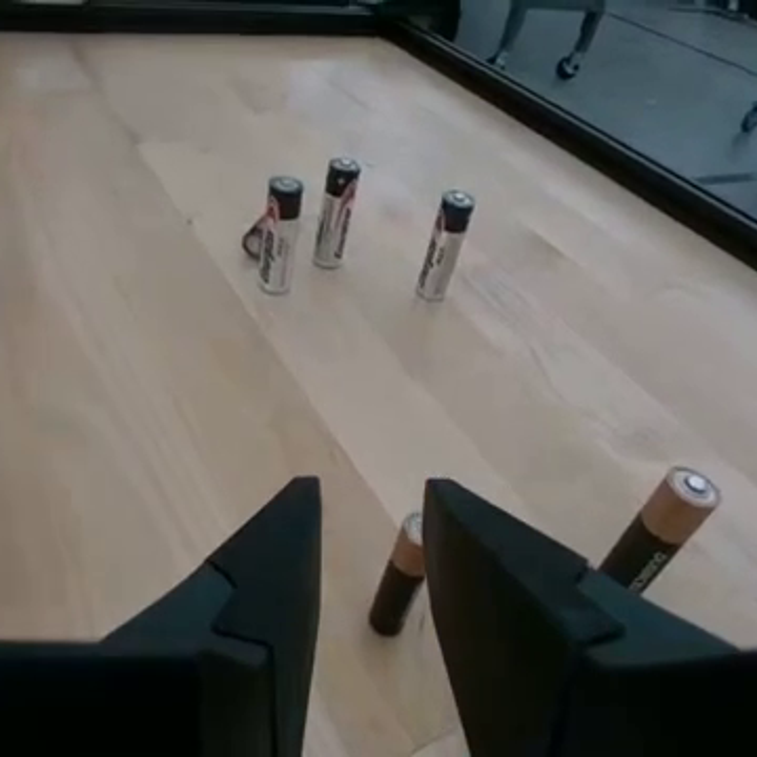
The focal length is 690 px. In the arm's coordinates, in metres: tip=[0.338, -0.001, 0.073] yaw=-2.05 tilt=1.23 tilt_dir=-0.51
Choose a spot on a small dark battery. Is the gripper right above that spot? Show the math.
Small dark battery: pixel (400, 577)
Going straight down, the gripper lands at: (327, 726)
Gap right in the picture ~ 0.015 m
Gap up in the picture ~ 0.025 m
Picture right, in the arm's axes = (cos(yaw), sin(yaw)) = (cos(-2.05), sin(-2.05)) = (-0.461, -0.887)
Picture up, in the arm's axes = (-sin(yaw), cos(yaw)) = (0.887, -0.461)
Move = gap right * picture right + gap up * picture up = 0.015 * (-0.461, -0.887) + 0.025 * (0.887, -0.461) = (0.015, -0.025) m
New position = tip + move = (0.338, -0.001) + (0.015, -0.025) = (0.353, -0.026) m
Length of the move = sqrt(0.015**2 + (-0.025)**2) = 0.029 m
Lined up (within 0.02 m)? 0.029 >= 0.02, so no
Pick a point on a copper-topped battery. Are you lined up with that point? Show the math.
Copper-topped battery: pixel (661, 533)
Going straight down, the gripper lands at: (327, 726)
Gap right in the picture ~ 0.085 m
Gap up in the picture ~ 0.041 m
Picture right, in the arm's axes = (cos(yaw), sin(yaw)) = (cos(-2.05), sin(-2.05)) = (-0.461, -0.887)
Picture up, in the arm's axes = (-sin(yaw), cos(yaw)) = (0.887, -0.461)
Move = gap right * picture right + gap up * picture up = 0.085 * (-0.461, -0.887) + 0.041 * (0.887, -0.461) = (-0.003, -0.094) m
New position = tip + move = (0.338, -0.001) + (-0.003, -0.094) = (0.335, -0.095) m
Length of the move = sqrt((-0.003)**2 + (-0.094)**2) = 0.094 m
Lined up (within 0.02 m)? 0.094 >= 0.02, so no
